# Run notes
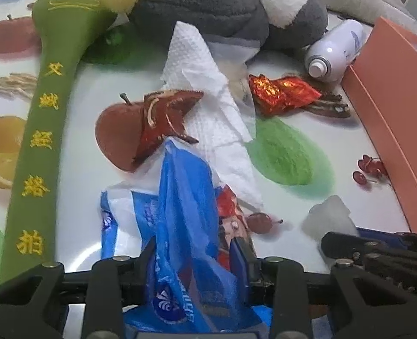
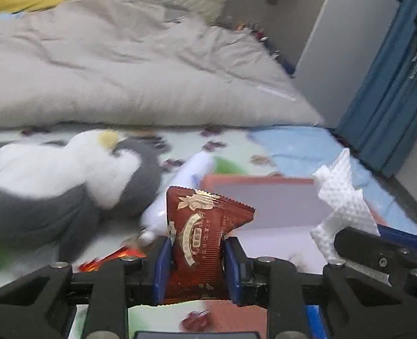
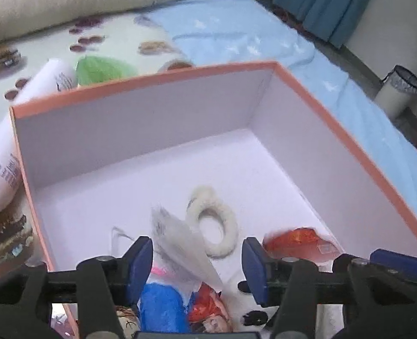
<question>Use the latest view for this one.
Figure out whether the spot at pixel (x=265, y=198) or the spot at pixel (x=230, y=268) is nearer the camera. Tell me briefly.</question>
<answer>The spot at pixel (x=230, y=268) is nearer the lens.</answer>
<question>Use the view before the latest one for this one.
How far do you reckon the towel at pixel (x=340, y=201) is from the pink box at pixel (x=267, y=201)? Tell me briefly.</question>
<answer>That's roughly 33.5 centimetres.</answer>
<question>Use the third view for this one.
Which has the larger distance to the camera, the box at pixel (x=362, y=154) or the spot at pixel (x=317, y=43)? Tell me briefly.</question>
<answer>It would be the spot at pixel (x=317, y=43).</answer>
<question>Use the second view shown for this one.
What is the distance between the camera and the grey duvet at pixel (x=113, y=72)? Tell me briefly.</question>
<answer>That's 70.7 centimetres.</answer>
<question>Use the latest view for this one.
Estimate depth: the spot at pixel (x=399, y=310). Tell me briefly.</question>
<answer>Somewhere near 6.3 centimetres.</answer>
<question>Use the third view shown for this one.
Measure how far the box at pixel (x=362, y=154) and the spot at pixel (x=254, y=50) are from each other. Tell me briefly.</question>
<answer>Close to 38.0 centimetres.</answer>
